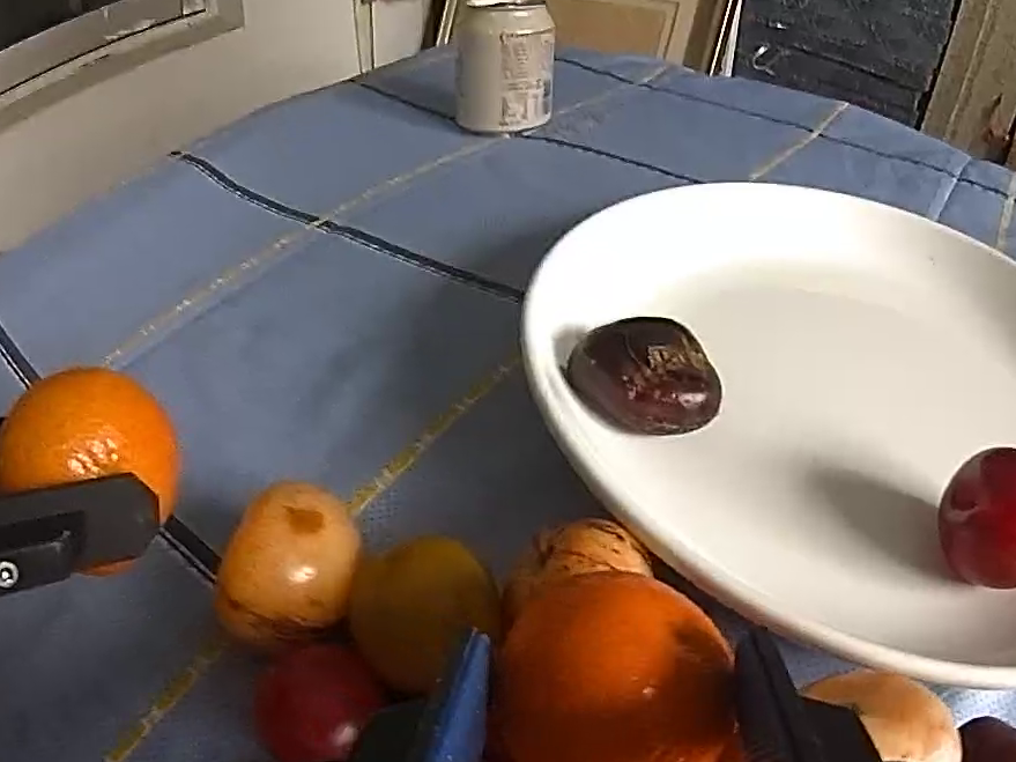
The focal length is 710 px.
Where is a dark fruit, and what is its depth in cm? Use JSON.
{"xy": [646, 376], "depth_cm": 21.3}
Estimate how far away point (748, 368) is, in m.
0.259
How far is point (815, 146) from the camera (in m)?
0.462
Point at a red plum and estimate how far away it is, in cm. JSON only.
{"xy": [1005, 517], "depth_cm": 17.3}
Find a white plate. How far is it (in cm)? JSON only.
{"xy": [852, 291], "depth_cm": 30.3}
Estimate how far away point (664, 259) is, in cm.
28.5
